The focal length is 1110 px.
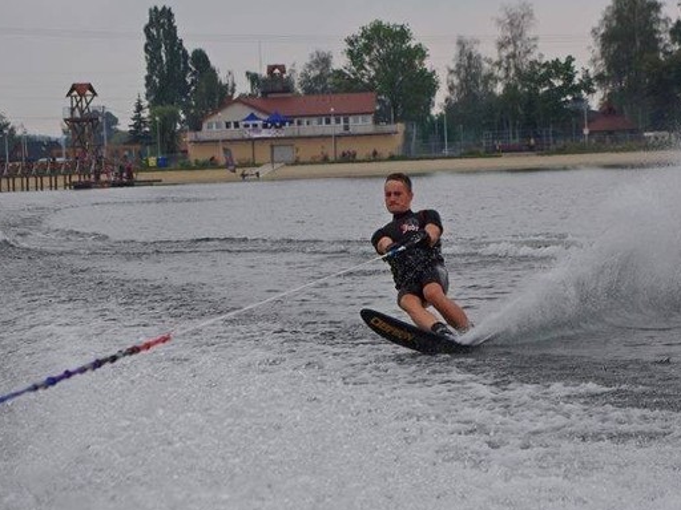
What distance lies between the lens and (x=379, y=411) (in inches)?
211

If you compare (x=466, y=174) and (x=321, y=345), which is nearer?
(x=321, y=345)

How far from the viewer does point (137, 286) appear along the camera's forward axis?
12.8 metres

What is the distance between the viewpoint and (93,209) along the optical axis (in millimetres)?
37286

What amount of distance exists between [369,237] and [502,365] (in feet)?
42.2

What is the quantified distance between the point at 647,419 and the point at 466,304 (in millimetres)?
5019

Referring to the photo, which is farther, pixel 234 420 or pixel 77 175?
pixel 77 175

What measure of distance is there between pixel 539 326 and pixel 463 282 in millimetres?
3587

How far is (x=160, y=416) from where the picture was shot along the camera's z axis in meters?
5.37

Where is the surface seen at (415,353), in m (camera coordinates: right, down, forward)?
(0.49, 0.65, 7.21)

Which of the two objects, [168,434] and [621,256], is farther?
[621,256]

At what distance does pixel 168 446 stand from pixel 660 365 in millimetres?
3071

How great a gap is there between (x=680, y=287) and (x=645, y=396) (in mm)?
4515

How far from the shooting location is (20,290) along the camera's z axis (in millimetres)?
12888

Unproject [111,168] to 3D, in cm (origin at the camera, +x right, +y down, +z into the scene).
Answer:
(-1595, -605, 7799)

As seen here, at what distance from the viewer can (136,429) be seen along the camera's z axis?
5.13 meters

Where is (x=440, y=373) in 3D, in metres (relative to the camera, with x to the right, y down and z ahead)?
(0.58, 0.69, 6.38)

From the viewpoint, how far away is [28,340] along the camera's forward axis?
897 centimetres

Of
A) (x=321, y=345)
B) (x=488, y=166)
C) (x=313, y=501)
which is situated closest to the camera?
(x=313, y=501)

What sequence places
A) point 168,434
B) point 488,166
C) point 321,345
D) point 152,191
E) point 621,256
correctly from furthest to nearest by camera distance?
point 488,166 > point 152,191 > point 621,256 > point 321,345 > point 168,434

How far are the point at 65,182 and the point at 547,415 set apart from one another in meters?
76.7

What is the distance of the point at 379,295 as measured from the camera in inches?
421

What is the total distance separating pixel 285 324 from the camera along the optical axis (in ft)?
28.9
